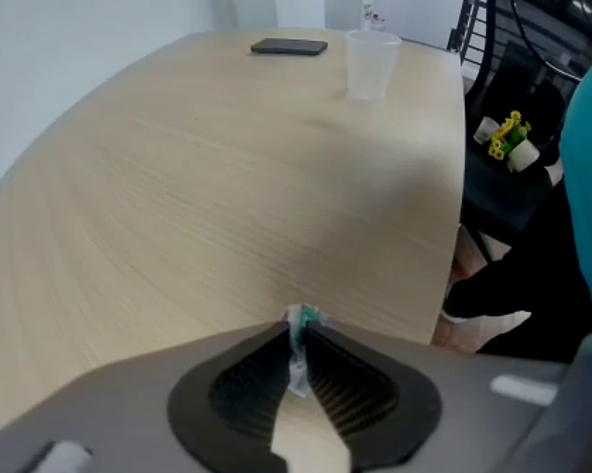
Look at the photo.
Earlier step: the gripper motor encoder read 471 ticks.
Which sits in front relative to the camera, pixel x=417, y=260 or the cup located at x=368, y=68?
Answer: pixel x=417, y=260
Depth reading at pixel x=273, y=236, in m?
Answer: 0.154 metres
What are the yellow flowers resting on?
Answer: A black chair
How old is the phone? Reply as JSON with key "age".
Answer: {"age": "can't tell from the photo"}
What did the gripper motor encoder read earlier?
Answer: The gripper motor encoder read 471 ticks.
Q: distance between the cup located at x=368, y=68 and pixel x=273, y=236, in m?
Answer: 0.230 metres
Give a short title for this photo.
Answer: Gripper over a wooden table
